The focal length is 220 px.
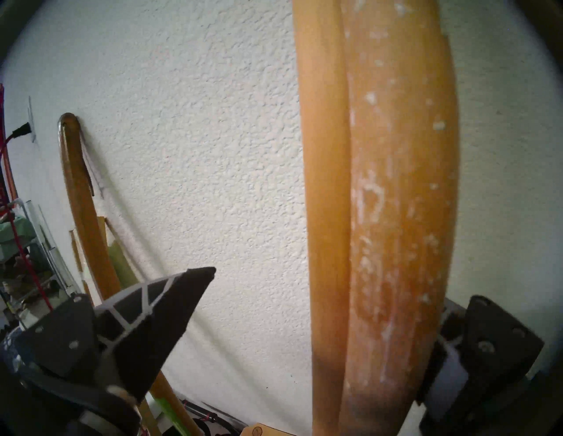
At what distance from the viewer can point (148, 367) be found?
0.206 feet

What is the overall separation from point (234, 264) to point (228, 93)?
0.524 feet

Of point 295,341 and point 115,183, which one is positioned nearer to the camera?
point 295,341

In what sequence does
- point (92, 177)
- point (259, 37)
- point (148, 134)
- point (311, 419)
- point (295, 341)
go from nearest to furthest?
point (259, 37), point (148, 134), point (295, 341), point (92, 177), point (311, 419)

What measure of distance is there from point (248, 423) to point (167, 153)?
69.5 centimetres

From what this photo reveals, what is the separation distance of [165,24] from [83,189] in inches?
8.89

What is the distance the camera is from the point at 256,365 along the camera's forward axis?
29.8cm

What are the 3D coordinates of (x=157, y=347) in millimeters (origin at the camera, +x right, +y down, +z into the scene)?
(-43, 48, 68)

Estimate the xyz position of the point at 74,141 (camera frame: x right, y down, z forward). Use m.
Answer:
(-0.275, -0.098, 0.238)

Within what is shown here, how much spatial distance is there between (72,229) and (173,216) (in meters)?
0.42

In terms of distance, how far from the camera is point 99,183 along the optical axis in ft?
0.92

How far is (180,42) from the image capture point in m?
0.15

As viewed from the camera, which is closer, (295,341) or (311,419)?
(295,341)

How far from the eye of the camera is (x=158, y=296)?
0.08 metres

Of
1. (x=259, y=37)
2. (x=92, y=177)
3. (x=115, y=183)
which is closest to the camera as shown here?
(x=259, y=37)

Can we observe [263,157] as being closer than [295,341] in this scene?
Yes

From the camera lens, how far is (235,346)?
298 millimetres

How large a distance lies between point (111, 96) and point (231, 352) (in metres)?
0.38

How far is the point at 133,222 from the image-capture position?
276 mm

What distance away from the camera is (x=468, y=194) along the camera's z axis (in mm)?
115

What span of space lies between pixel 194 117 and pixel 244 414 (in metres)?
0.66

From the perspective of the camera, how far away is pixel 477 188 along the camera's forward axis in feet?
0.36

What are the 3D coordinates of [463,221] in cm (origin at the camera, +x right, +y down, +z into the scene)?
(11.9, 0.5, 12.1)
